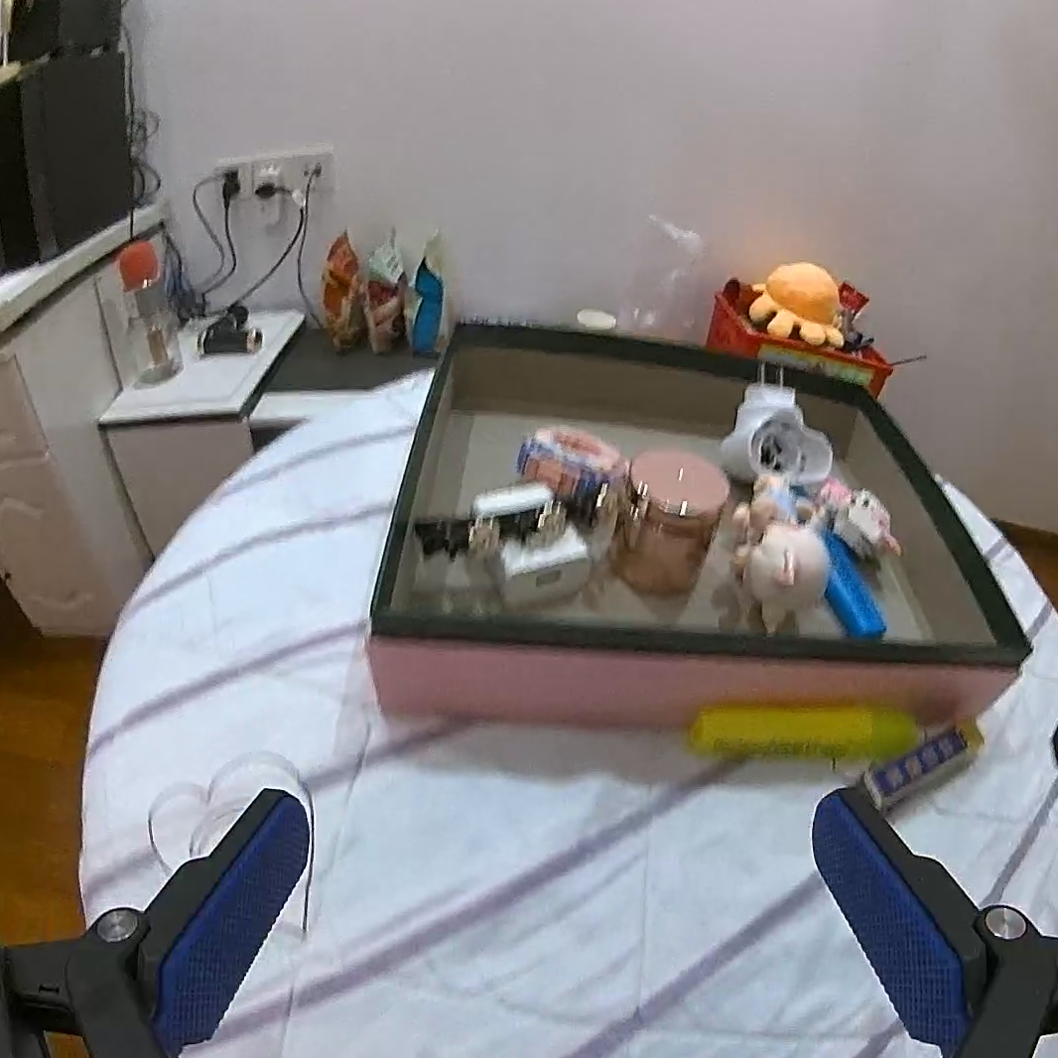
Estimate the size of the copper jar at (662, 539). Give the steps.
Physical size ≈ 6.7 cm
Opposite edges: (648, 592), (686, 452)
Apparent size = √((686 − 648)² + (592 − 452)²) = 145 px
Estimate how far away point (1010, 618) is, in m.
0.233
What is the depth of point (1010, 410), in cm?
128.8
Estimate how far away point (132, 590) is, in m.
1.009
